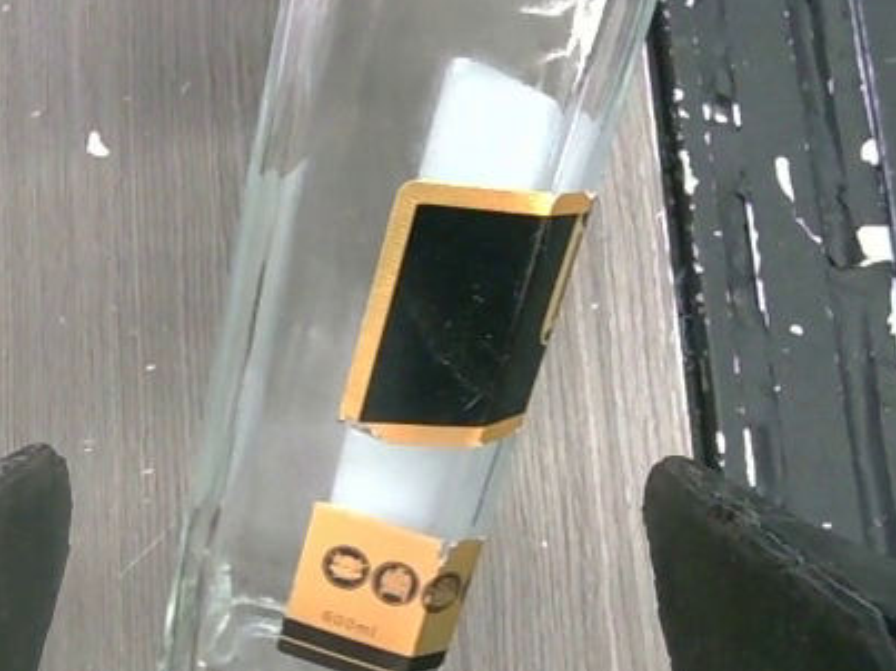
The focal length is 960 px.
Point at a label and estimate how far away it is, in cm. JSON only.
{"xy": [379, 587], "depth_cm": 19.6}
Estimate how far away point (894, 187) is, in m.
0.296
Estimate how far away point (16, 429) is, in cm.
32.7
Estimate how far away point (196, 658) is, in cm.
21.1
